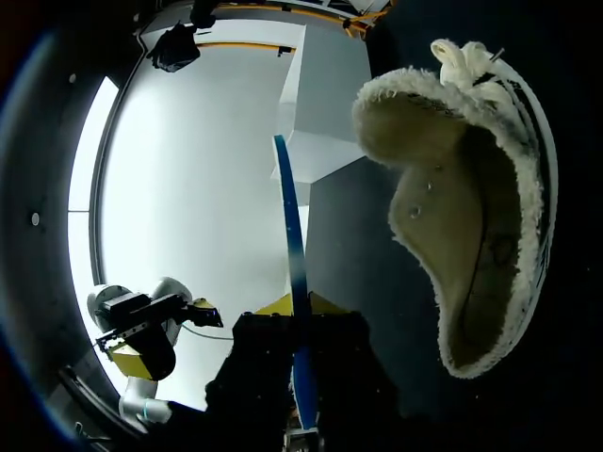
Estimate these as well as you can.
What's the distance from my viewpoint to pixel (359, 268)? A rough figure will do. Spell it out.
Thirty-three centimetres
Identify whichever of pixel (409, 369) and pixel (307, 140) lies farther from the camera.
Pixel (307, 140)
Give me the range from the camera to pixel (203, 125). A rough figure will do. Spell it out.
One hundred twenty-three centimetres
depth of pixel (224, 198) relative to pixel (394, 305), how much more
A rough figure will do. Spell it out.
One hundred twelve centimetres
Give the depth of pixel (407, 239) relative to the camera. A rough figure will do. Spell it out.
Eleven centimetres
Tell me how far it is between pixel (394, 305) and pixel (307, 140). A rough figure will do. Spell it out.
Twenty-seven centimetres
